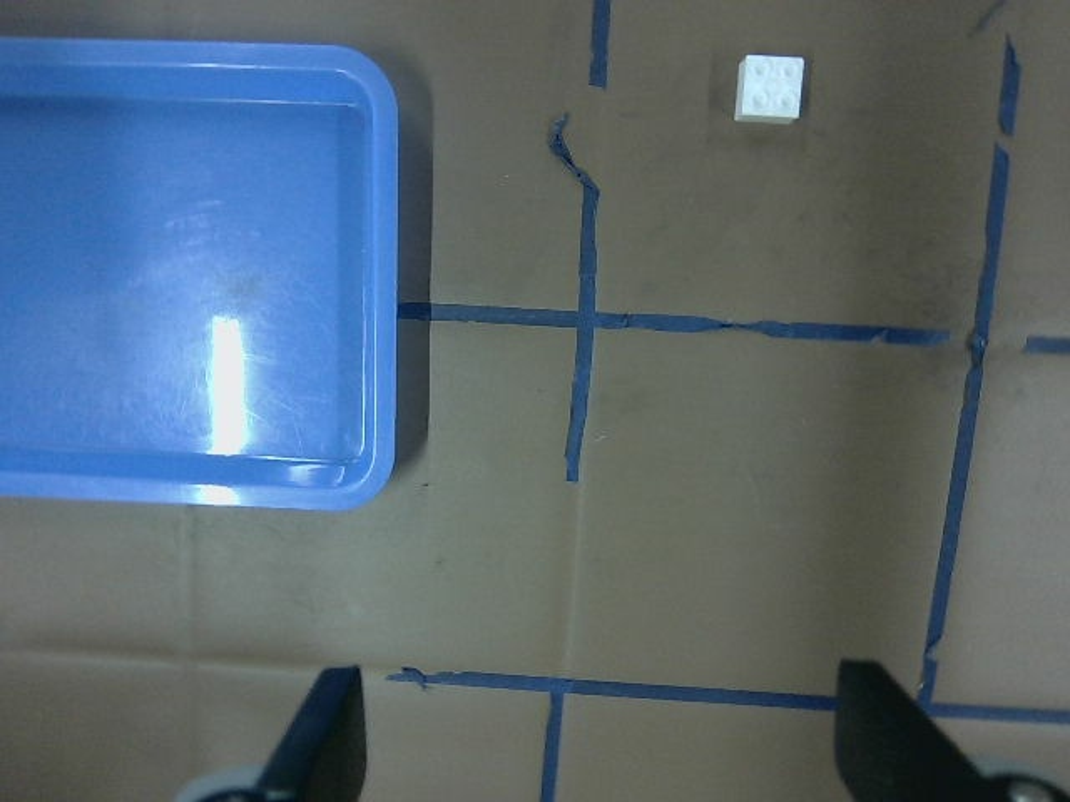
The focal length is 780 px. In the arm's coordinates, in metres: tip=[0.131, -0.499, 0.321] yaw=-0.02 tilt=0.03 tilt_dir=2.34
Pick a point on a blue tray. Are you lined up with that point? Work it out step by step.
Blue tray: at (198, 191)
Going straight down, the gripper lands at: (571, 447)
Offset right in the picture: about -0.221 m
Offset up in the picture: about 0.161 m
Picture right, in the arm's axes = (cos(yaw), sin(yaw)) = (cos(-0.02), sin(-0.02)) = (1.000, -0.020)
Picture up, in the arm's axes = (-sin(yaw), cos(yaw)) = (0.020, 1.000)
Move = offset right * picture right + offset up * picture up = -0.221 * (1.000, -0.020) + 0.161 * (0.020, 1.000) = (-0.218, 0.165) m
Goal = tip + move = (0.131, -0.499) + (-0.218, 0.165) = (-0.087, -0.334) m
Length of the move = sqrt((-0.218)^2 + 0.165^2) = 0.273 m
Lined up (within 0.02 m)? 0.273 >= 0.02, so no
